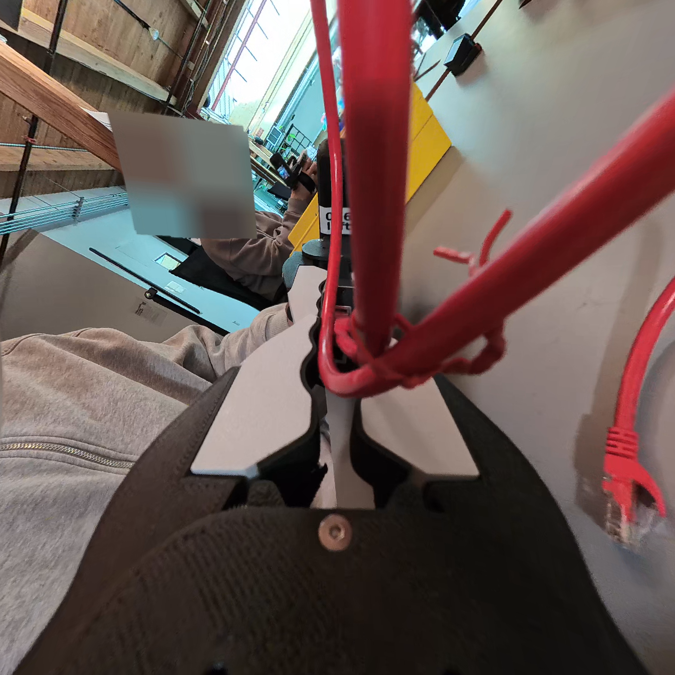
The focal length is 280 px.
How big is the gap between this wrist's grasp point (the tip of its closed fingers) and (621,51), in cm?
33.1

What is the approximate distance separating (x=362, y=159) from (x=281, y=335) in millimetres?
80

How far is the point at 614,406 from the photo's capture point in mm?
122

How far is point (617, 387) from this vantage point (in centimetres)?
12.4

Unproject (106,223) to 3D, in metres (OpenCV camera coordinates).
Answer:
(-3.541, -1.742, 4.338)

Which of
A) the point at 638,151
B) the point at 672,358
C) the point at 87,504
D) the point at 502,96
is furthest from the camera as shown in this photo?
the point at 502,96

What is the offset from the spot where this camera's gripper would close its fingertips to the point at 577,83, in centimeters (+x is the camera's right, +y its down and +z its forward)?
(21.4, -21.9, 10.7)

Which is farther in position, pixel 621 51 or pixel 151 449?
pixel 621 51

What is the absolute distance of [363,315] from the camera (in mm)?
61

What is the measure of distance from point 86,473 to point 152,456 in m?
0.263

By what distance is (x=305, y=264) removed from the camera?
0.244 meters

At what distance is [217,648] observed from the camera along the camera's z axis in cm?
3.8

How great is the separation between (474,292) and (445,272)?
9.61 inches

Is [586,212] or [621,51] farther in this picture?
[621,51]

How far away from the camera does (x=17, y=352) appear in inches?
11.78

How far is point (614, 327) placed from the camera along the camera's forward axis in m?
0.137

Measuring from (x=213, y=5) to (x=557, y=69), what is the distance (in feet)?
22.369

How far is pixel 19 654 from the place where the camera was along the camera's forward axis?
164 millimetres

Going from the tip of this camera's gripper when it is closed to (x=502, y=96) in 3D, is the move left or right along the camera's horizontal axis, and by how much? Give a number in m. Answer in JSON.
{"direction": "right", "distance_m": 0.209}

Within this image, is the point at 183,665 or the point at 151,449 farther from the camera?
the point at 151,449

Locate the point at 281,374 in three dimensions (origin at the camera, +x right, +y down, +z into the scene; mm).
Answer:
(-19, 12, 93)

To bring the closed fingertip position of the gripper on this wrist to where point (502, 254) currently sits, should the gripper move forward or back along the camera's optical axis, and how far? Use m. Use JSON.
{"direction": "back", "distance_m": 0.104}

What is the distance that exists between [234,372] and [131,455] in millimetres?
263

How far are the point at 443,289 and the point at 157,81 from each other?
665.3 centimetres

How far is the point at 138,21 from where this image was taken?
3.530 metres

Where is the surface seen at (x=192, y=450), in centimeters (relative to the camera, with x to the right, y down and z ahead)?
(-3.5, 2.7, 6.8)

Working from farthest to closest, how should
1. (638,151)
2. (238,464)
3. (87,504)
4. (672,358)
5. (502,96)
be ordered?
1. (502,96)
2. (87,504)
3. (672,358)
4. (238,464)
5. (638,151)
